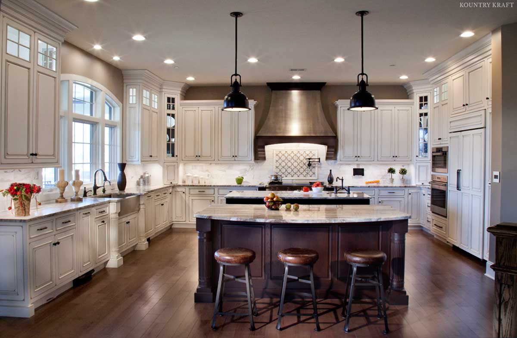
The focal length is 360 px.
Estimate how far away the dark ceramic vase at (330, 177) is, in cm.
688.7
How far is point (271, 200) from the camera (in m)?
3.754
